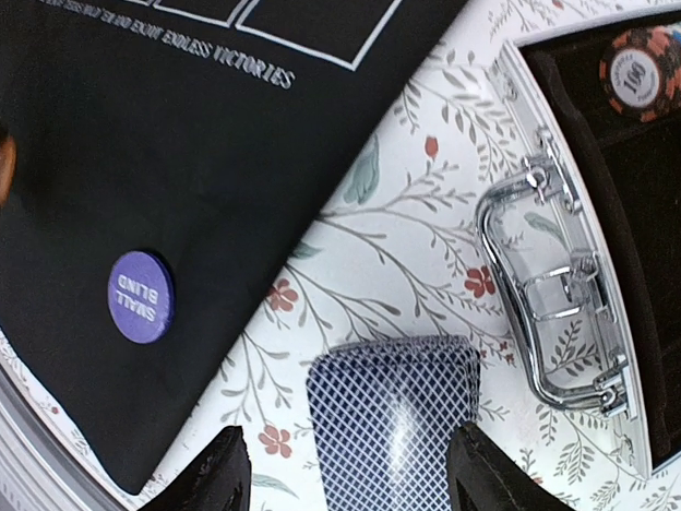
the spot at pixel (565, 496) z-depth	0.144 m.
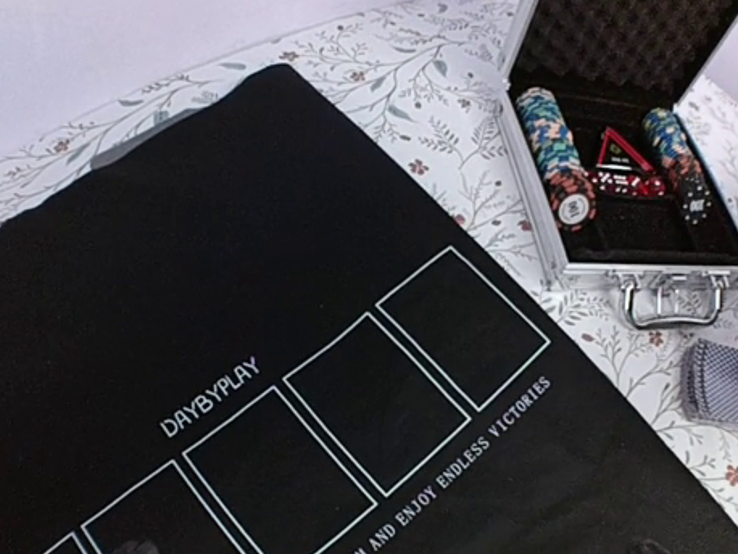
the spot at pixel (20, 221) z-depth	0.378 m.
